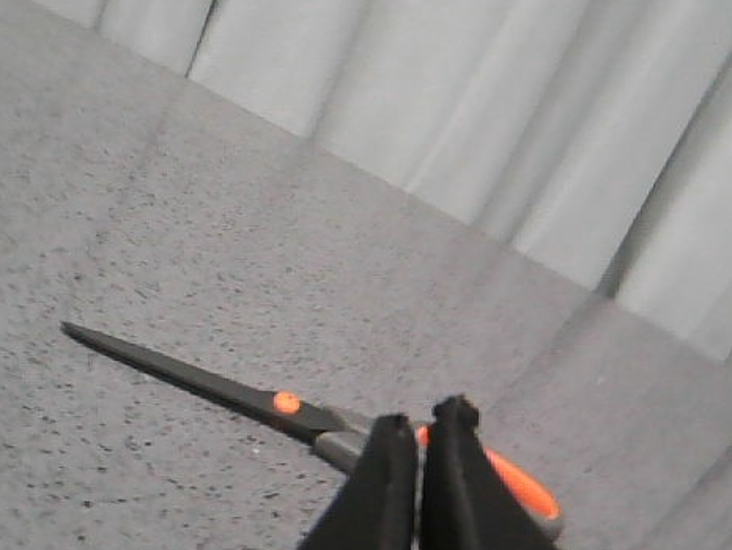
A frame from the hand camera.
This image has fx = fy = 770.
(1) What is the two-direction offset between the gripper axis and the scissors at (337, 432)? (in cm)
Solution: Left 3.0 centimetres; down 9.1 centimetres
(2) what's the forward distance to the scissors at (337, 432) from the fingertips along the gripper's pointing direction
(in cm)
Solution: About 14.8 centimetres
